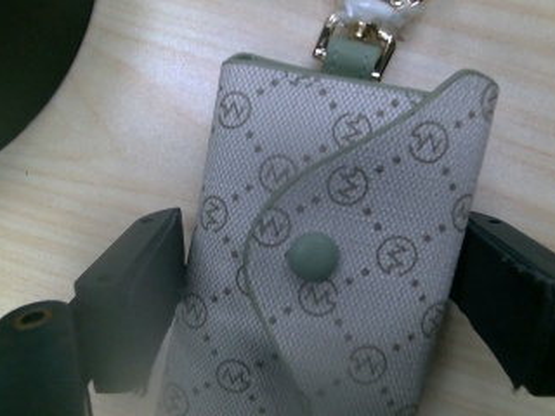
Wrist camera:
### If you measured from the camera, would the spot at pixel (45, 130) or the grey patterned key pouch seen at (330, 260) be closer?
The grey patterned key pouch seen at (330, 260)

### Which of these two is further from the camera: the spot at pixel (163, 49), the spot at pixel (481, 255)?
The spot at pixel (163, 49)

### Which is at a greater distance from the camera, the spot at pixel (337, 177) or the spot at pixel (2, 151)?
The spot at pixel (2, 151)

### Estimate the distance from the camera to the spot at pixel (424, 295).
Roughly 80 mm

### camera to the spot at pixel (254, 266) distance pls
Roughly 80 mm

